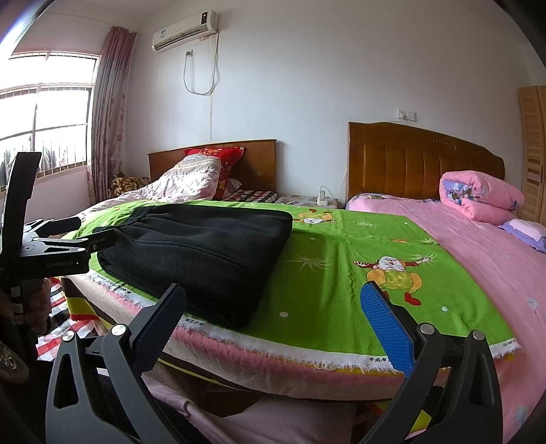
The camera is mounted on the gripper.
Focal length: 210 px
[INFO] 3D distance between the spot at pixel 406,265 and the spot at pixel 190,59: 8.1 feet
[INFO] dist the spot at pixel 260,57 to the spot at pixel 276,364: 7.0 feet
[INFO] straight-line distance the spot at pixel 118,131 to the spot at pixel 424,154: 10.5 feet
[INFO] the spot at pixel 276,364 depth: 0.5 feet
[INFO] the spot at pixel 406,265-the spot at pixel 260,57 closer to camera: the spot at pixel 406,265
[INFO] farthest of the spot at pixel 424,154 and the spot at pixel 244,135: the spot at pixel 244,135
